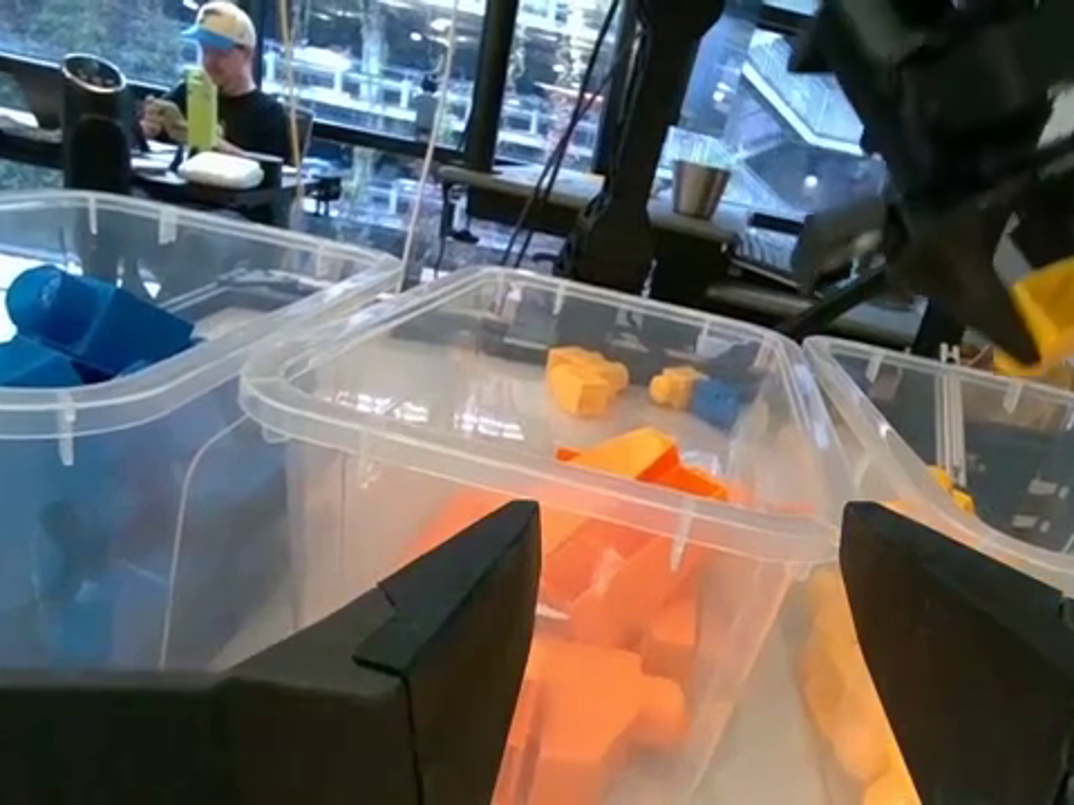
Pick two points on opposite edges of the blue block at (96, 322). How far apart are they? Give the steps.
Real span ≈ 3.3 cm
Edges: (77, 361), (114, 287)
Span in pixels = √((114 - 77)² + (361 - 287)²) = 83 px
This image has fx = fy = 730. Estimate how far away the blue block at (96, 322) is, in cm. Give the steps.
Depth = focal length · real span / span in pixels = 730 · 3.3 / 83 = 29.0 cm
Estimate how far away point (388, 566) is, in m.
0.228
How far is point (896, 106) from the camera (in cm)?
33.9
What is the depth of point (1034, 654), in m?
0.063
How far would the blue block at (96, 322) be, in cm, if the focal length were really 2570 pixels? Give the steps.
Depth = focal length · real span / span in pixels = 2570 · 3.3 / 83 = 102.2 cm
